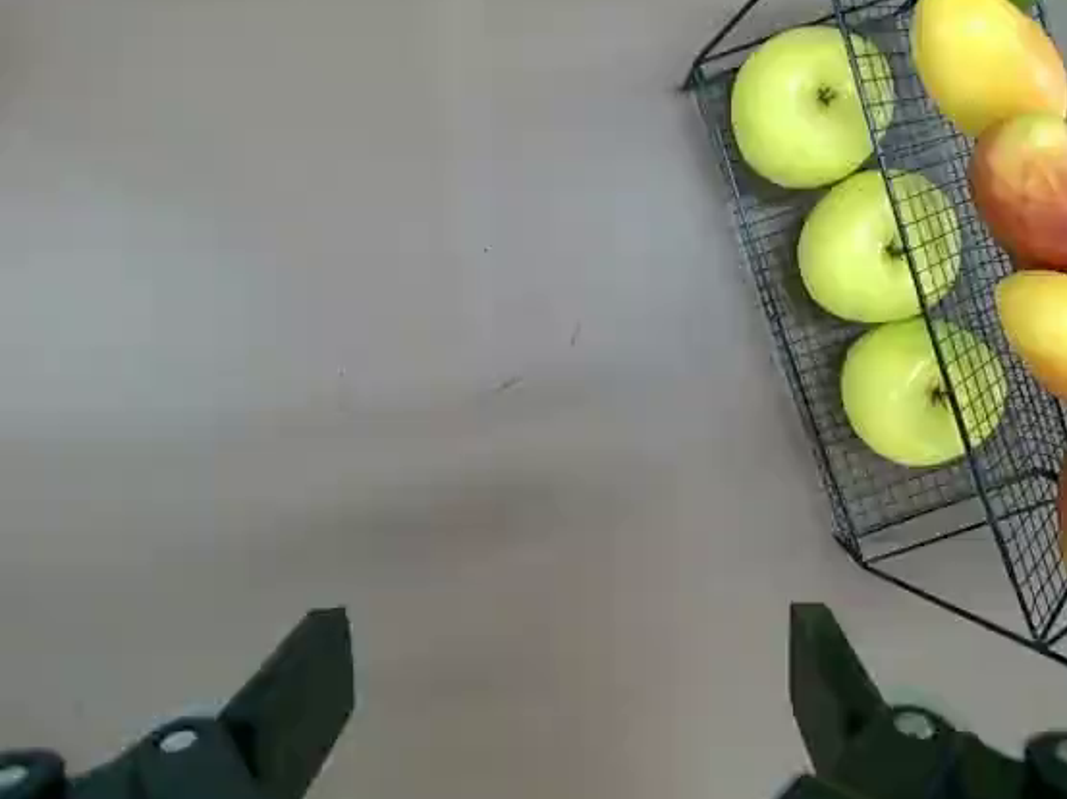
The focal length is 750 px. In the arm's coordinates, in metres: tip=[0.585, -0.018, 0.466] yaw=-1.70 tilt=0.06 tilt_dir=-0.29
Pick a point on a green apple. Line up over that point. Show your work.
Green apple: at (900, 412)
Spot straight below the gripper: (605, 382)
Offset right in the image ~ 0.209 m
Offset up in the image ~ -0.014 m
Image right, in the arm's axes = (cos(yaw), sin(yaw)) = (cos(-1.70), sin(-1.70)) = (-0.129, -0.992)
Image up, in the arm's axes = (-sin(yaw), cos(yaw)) = (0.992, -0.129)
Move = offset right * image right + offset up * image up = 0.209 * (-0.129, -0.992) + (-0.014) * (0.992, -0.129) = (-0.041, -0.206) m
Goal = tip + move = (0.585, -0.018) + (-0.041, -0.206) = (0.544, -0.224) m
Length of the move = sqrt((-0.041)**2 + (-0.206)**2) = 0.210 m
Lined up before the move (within 0.02 m)? 0.210 >= 0.02, so no
